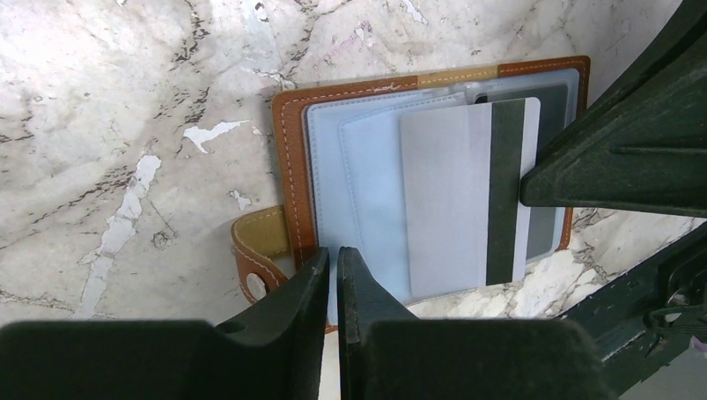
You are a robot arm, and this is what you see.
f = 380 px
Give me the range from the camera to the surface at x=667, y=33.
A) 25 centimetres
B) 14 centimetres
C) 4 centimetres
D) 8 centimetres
B

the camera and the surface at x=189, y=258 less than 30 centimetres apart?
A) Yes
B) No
A

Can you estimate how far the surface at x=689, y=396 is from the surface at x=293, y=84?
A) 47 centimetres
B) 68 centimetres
A

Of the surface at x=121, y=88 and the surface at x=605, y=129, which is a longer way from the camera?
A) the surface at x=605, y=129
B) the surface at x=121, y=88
A

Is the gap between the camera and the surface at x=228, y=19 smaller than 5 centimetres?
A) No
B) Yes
A

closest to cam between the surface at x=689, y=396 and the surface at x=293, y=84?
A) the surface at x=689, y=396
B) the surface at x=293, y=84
B

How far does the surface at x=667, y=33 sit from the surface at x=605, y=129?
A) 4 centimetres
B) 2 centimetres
A

